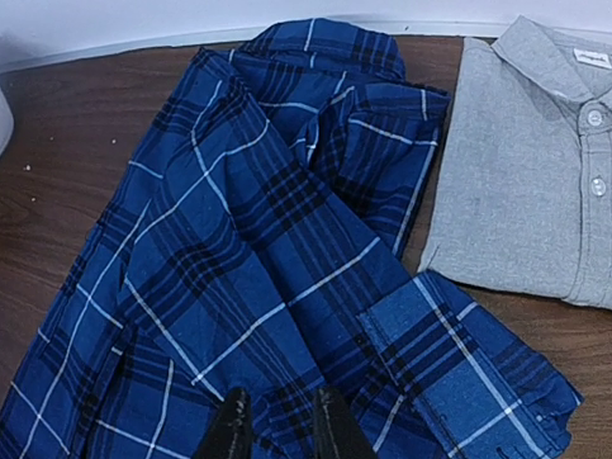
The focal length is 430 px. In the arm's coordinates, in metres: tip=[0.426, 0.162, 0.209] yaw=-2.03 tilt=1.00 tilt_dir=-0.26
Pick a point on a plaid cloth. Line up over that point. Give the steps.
Plaid cloth: pixel (238, 263)
Spot straight below the gripper: (368, 409)
Error right in the picture ≈ -0.080 m
Error up in the picture ≈ 0.103 m
Picture right, in the arm's axes = (cos(yaw), sin(yaw)) = (cos(-2.03), sin(-2.03)) = (-0.443, -0.896)
Picture up, in the arm's axes = (-sin(yaw), cos(yaw)) = (0.896, -0.443)
Move = error right · picture right + error up · picture up = -0.080 · (-0.443, -0.896) + 0.103 · (0.896, -0.443) = (0.128, 0.026) m
Goal = tip + move = (0.426, 0.162) + (0.128, 0.026) = (0.554, 0.188) m
Length of the move = √(0.128² + 0.026²) = 0.131 m
Lined up already (within 0.02 m)? 0.131 ≥ 0.02, so no
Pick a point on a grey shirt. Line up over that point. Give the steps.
Grey shirt: pixel (554, 206)
Spot straight below the gripper: (368, 409)
Error right in the picture ≈ 0.140 m
Error up in the picture ≈ 0.108 m
Picture right, in the arm's axes = (cos(yaw), sin(yaw)) = (cos(-2.03), sin(-2.03)) = (-0.443, -0.896)
Picture up, in the arm's axes = (-sin(yaw), cos(yaw)) = (0.896, -0.443)
Move = error right · picture right + error up · picture up = 0.140 · (-0.443, -0.896) + 0.108 · (0.896, -0.443) = (0.035, -0.173) m
Goal = tip + move = (0.426, 0.162) + (0.035, -0.173) = (0.461, -0.011) m
Length of the move = √(0.035² + (-0.173)²) = 0.177 m
Lined up already (within 0.02 m)? 0.177 ≥ 0.02, so no
